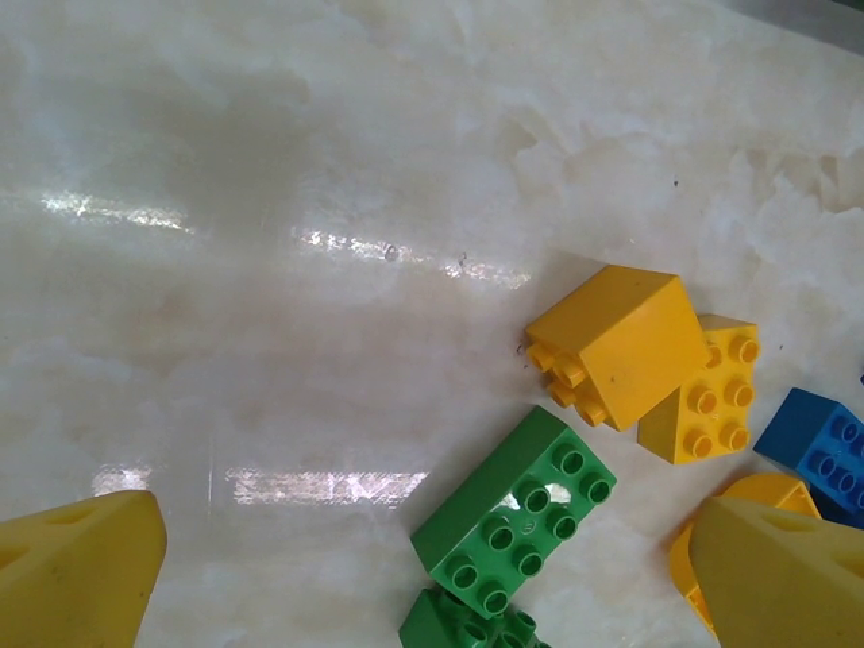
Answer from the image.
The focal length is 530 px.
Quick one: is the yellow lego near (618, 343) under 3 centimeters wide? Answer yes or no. No
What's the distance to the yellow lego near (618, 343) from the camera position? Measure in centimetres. 15.0 centimeters
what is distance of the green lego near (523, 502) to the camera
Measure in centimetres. 16.3 centimeters
